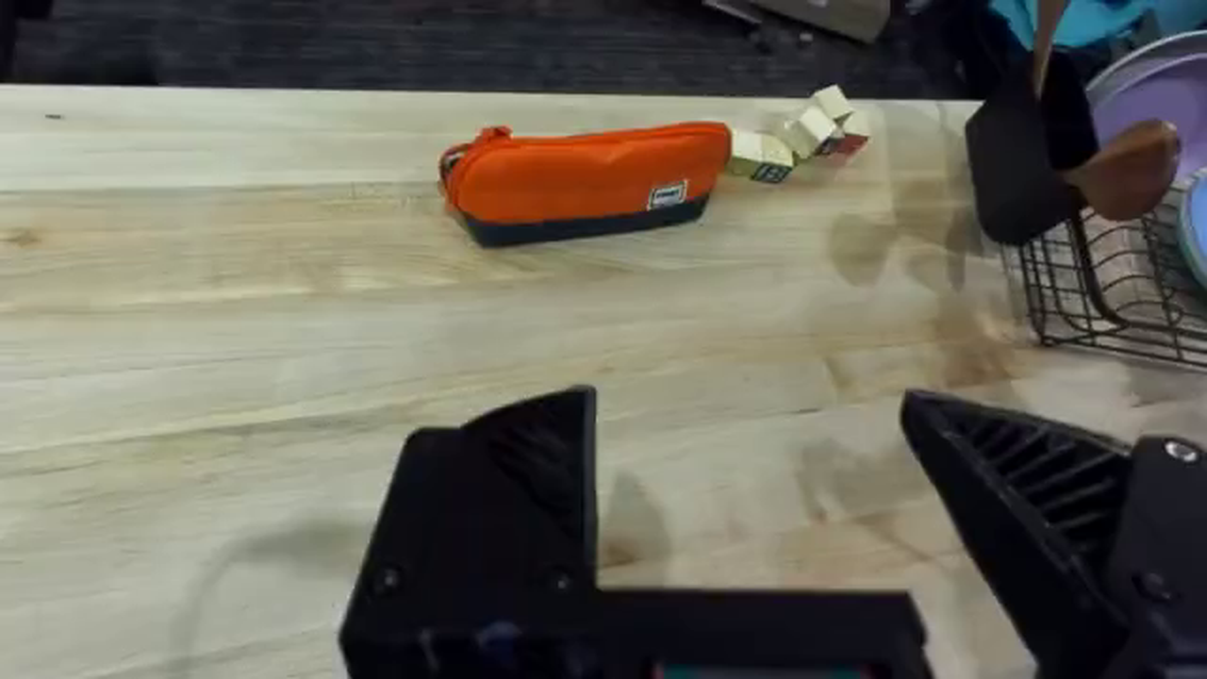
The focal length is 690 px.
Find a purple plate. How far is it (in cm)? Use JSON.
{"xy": [1162, 95], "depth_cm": 67.5}
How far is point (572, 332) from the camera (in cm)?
54.6
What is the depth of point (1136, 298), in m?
0.731
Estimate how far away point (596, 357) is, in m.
0.544
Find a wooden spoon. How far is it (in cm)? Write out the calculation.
Pixel: (1121, 180)
Edge pixels: (1111, 141), (1156, 205)
Size in pixels = √((1156 - 1111)² + (205 - 141)²) = 78 px
Real size ≈ 5.8 cm
Distance from the camera = focal length · real size / size in pixels = 690 · 5.8 / 78 = 51.3 cm
